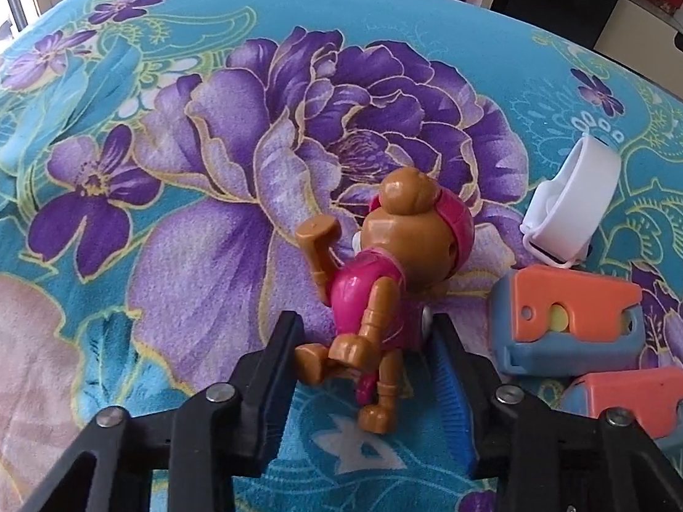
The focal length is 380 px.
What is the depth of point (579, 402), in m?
0.108
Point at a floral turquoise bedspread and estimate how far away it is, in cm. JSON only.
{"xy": [84, 243], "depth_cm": 12.3}
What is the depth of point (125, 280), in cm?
12.1
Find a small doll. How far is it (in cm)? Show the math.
Position in the image: (417, 231)
Endpoints: (323, 380), (414, 169)
Size in pixels = sqrt((414 - 323)**2 + (380 - 169)**2) = 230 px
Actual size ~ 6.9 cm
Distance = focal length * actual size / size in pixels = 380 * 6.9 / 230 = 11.4 cm
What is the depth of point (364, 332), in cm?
9.5
